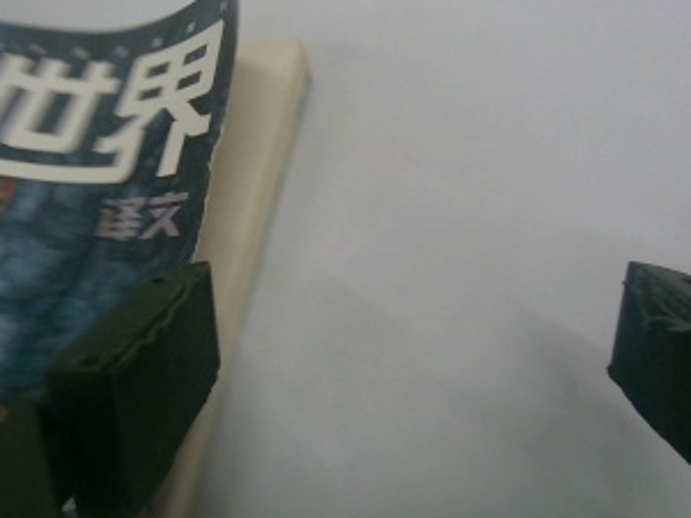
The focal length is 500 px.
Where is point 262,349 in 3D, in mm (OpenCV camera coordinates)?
(-21, 23, 129)

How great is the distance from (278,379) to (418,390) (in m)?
0.035

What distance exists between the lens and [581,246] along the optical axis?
0.430 feet

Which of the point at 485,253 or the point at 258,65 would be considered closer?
the point at 485,253

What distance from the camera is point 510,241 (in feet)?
0.440

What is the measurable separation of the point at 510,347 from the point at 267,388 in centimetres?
6.1

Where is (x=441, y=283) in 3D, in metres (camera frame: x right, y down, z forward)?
(0.026, 0.006, 0.131)

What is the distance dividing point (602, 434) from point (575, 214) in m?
0.058

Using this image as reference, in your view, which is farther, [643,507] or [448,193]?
[448,193]

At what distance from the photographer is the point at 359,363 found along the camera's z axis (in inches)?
4.90

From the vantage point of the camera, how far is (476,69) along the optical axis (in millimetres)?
161

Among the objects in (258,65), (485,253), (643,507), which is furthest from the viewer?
(258,65)

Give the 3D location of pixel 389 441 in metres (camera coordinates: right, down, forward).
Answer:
(0.010, 0.043, 0.116)

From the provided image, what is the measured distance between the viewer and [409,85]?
6.33 inches

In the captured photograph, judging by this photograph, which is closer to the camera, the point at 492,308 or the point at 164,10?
the point at 492,308

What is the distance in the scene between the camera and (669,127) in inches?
5.69

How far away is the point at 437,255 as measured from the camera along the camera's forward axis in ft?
0.442

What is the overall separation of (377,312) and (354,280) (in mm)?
11

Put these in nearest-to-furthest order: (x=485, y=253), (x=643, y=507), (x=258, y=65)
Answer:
(x=643, y=507) < (x=485, y=253) < (x=258, y=65)

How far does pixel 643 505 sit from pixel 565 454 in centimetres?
1.8

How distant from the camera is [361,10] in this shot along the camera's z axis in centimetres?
17.8

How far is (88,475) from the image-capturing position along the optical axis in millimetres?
66

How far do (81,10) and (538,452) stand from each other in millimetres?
215
